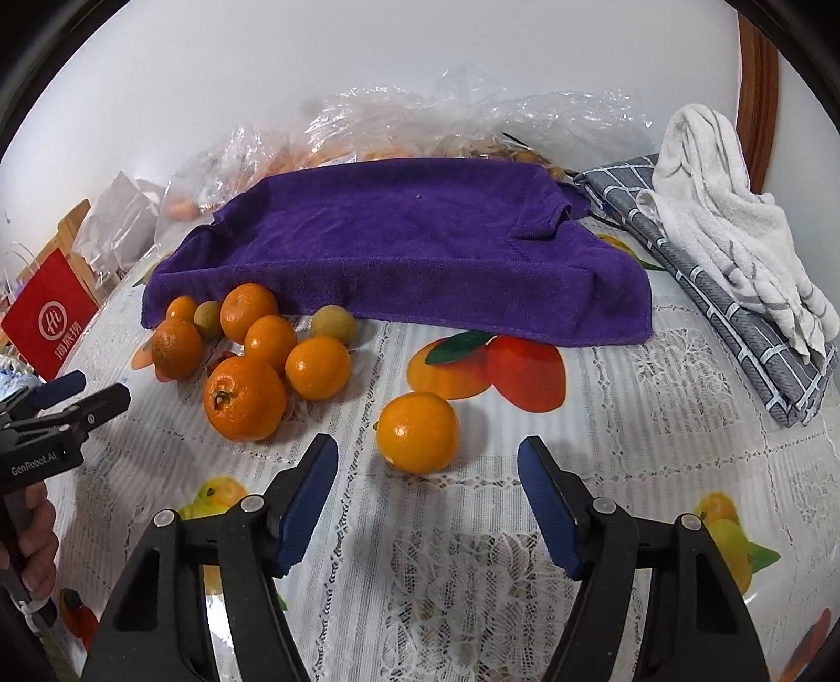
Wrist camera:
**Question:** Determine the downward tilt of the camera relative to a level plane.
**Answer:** 47°

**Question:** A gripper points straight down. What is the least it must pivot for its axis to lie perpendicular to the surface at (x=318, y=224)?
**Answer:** 1°

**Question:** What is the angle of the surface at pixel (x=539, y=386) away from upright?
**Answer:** 88°

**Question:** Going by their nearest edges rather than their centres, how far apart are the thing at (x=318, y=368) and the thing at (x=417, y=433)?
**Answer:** 3.2 centimetres

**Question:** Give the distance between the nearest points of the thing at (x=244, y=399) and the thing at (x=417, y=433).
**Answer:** 4.8 centimetres

